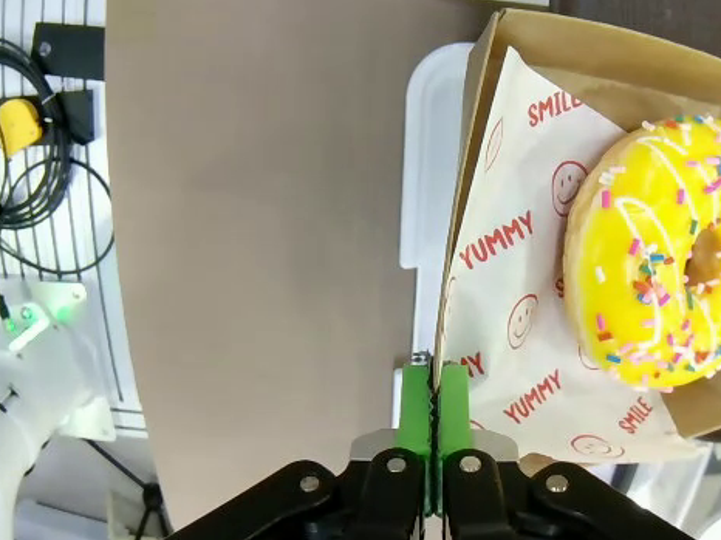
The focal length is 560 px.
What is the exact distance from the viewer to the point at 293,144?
44.1 centimetres

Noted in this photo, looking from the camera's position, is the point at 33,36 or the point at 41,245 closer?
the point at 33,36

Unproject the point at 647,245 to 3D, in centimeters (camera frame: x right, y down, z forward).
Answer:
(8.1, -0.7, 14.5)

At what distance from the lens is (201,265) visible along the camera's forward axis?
18.82 inches

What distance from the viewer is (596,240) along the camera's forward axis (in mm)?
151

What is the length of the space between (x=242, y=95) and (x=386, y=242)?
170 mm

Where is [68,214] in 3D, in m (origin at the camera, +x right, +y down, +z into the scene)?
(-0.353, -0.065, 0.612)

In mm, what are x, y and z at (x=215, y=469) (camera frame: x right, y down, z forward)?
(-158, 213, 563)

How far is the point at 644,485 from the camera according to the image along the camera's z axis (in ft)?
1.11

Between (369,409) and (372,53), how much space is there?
12.84 inches

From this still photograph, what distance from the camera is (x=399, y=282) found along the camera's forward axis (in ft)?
1.59

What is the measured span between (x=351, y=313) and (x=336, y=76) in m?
0.20

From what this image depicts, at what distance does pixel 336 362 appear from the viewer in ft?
1.68

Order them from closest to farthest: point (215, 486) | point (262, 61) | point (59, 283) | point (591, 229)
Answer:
point (591, 229)
point (262, 61)
point (215, 486)
point (59, 283)

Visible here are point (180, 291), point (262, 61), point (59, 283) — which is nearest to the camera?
point (262, 61)

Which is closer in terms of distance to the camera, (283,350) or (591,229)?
(591,229)

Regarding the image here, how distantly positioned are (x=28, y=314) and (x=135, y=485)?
1.37 metres

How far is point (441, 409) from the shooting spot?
129 millimetres

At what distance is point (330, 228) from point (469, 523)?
38.9 centimetres

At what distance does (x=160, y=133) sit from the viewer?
1.429 feet

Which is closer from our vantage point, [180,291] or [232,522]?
[232,522]

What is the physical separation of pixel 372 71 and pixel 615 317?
323 millimetres

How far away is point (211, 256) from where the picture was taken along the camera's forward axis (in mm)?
475
